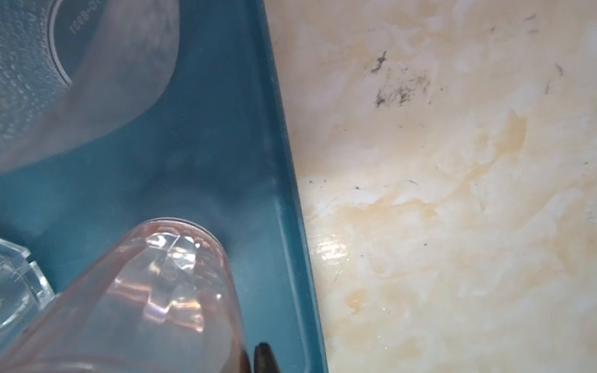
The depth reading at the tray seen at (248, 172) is 14.4cm.
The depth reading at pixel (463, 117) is 16.6cm.
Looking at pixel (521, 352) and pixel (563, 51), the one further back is pixel (521, 352).
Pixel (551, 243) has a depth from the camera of 19.5cm.
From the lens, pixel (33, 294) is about 12.9cm away.
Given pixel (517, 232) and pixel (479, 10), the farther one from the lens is pixel (517, 232).
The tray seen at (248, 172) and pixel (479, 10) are 12.8cm apart.
